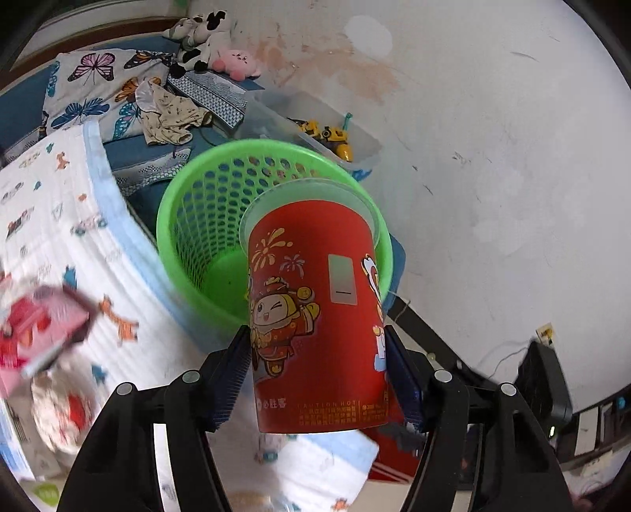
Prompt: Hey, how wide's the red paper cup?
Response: I'd say 6.2 centimeters.

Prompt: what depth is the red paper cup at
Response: Its depth is about 9.4 centimeters.

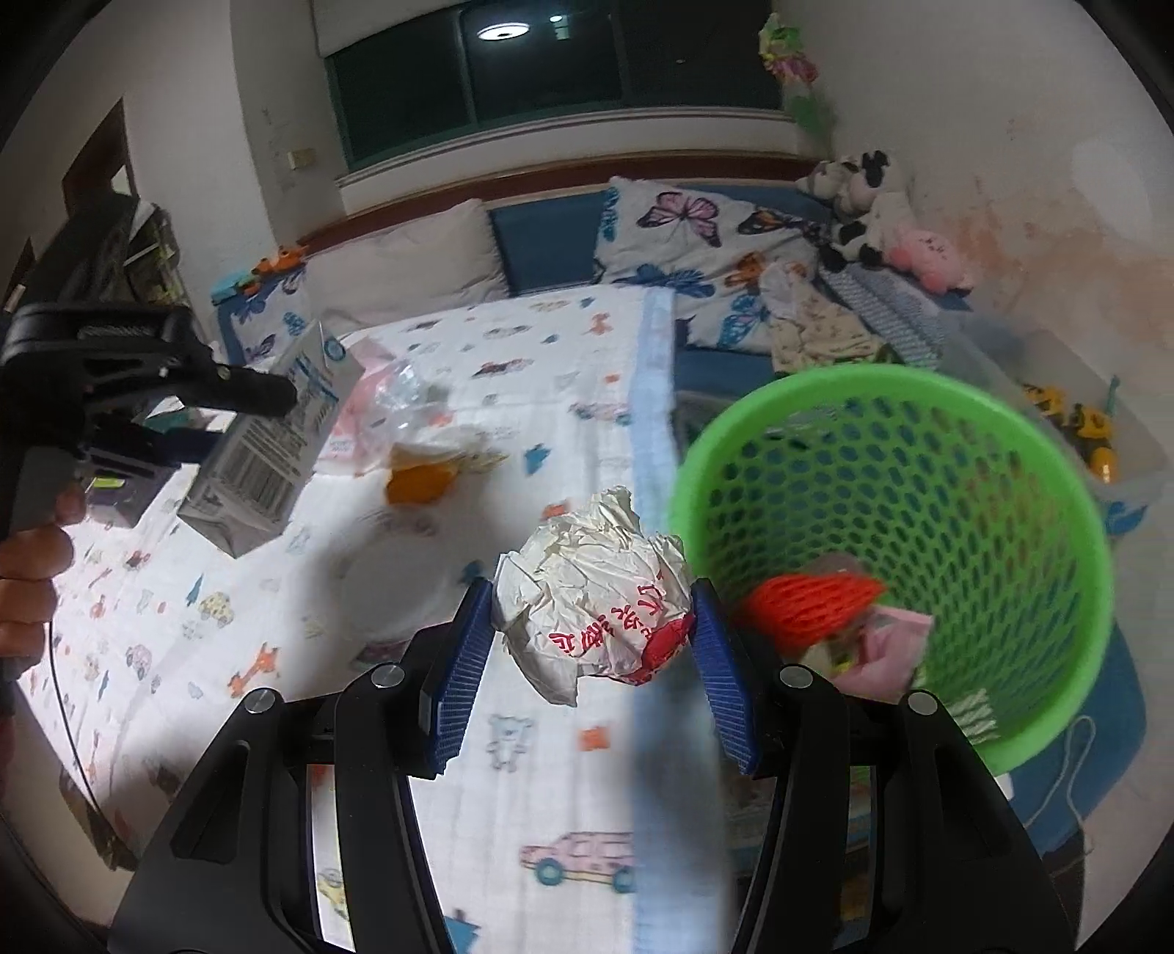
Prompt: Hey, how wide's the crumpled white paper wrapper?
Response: I'd say 5.1 centimeters.

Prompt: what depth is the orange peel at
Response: Its depth is about 27.5 centimeters.

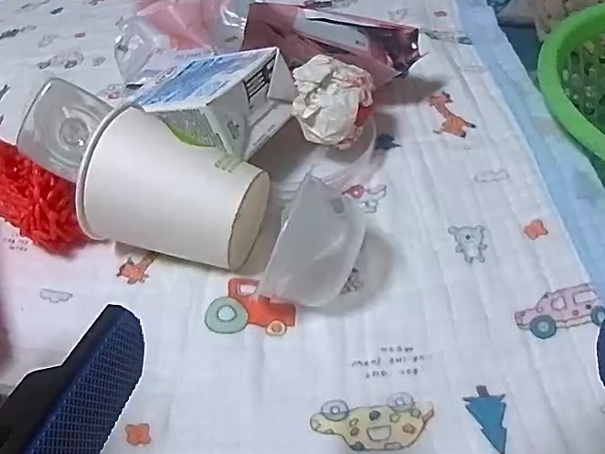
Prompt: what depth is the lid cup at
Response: Its depth is about 23.4 centimeters.

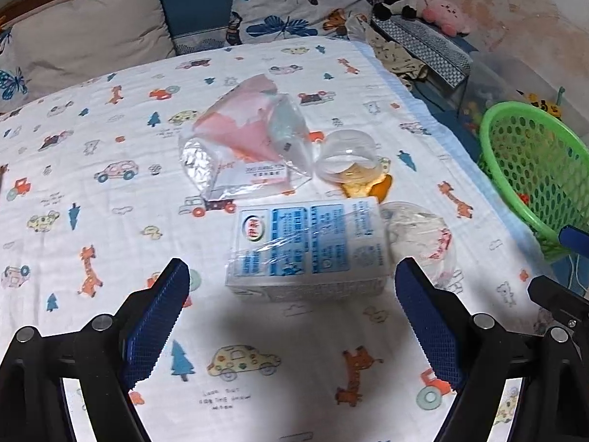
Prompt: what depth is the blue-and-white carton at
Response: Its depth is about 19.4 centimeters.

